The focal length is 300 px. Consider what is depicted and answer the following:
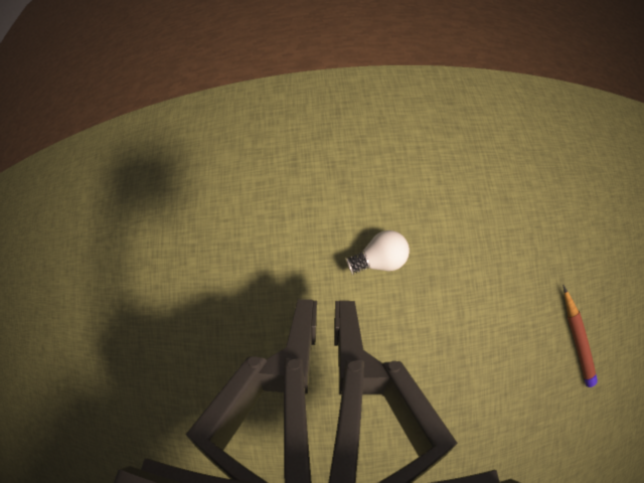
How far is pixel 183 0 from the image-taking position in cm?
123.9

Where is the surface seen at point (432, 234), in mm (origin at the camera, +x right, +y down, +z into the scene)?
(75, -4, 196)

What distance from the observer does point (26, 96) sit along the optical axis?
1.27 meters

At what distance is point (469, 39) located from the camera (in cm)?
103.6

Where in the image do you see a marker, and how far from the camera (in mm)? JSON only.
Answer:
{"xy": [581, 341], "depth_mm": 161}

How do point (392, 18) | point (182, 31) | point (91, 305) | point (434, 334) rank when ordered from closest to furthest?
point (434, 334) < point (91, 305) < point (392, 18) < point (182, 31)

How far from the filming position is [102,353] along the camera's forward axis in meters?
0.20

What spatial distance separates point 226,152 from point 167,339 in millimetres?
149

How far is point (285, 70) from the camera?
104.5cm

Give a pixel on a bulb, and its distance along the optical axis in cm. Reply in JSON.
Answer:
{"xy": [381, 254], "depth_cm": 17.3}

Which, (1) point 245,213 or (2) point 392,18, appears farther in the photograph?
(2) point 392,18

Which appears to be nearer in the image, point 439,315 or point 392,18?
point 439,315

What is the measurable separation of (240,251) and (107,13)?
2.52m

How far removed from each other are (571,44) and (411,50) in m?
1.10

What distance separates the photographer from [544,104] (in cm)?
21.1

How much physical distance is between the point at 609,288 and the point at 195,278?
342 mm

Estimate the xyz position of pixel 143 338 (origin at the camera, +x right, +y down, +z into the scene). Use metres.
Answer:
(-0.137, 0.075, 0.195)

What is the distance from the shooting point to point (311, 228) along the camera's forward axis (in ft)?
0.66

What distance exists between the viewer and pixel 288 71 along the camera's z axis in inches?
41.06
